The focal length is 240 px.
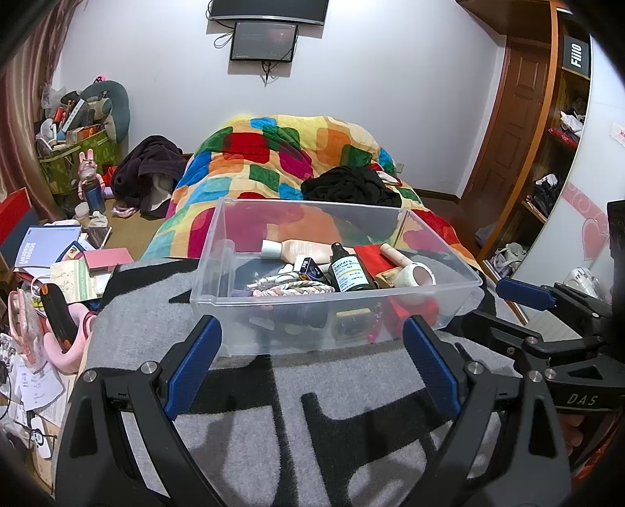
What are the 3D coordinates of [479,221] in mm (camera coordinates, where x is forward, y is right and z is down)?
(1920, 1617, -292)

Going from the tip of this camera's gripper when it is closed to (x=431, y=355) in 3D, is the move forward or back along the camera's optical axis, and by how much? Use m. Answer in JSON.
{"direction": "back", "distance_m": 0.058}

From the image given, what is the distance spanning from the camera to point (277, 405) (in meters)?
0.152

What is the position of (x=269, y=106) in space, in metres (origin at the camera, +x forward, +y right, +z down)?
(1.412, -0.295, -0.994)

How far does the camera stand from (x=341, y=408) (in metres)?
0.155

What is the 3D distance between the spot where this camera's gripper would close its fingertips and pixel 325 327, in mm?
49

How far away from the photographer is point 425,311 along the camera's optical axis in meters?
0.195

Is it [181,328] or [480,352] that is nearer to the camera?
[181,328]

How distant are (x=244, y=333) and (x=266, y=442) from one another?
8.3 centimetres

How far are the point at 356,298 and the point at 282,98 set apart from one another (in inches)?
64.97

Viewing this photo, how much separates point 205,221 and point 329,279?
298 millimetres

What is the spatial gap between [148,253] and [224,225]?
27.8cm

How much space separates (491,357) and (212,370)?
0.294m

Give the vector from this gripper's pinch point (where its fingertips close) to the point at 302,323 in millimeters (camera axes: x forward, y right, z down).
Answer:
(34, -7, 16)

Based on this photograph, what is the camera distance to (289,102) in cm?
142.2

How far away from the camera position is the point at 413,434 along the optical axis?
0.441 ft

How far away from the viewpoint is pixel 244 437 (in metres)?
0.125

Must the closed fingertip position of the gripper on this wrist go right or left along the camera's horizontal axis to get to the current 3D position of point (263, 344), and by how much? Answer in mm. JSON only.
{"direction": "left", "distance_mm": 37}

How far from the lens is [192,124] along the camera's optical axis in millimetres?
1350

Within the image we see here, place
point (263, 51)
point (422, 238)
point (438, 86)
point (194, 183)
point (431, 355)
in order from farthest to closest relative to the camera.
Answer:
1. point (438, 86)
2. point (263, 51)
3. point (194, 183)
4. point (422, 238)
5. point (431, 355)

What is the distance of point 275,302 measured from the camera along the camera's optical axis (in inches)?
5.74

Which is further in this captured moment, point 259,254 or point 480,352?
point 259,254

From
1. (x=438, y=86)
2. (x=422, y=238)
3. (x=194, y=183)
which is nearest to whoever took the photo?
(x=422, y=238)

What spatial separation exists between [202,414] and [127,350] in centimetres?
9.1

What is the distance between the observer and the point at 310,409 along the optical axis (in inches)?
6.00

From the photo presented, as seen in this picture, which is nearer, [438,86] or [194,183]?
[194,183]

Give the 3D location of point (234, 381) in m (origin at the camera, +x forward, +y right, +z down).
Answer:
(0.161, -0.061, 0.101)
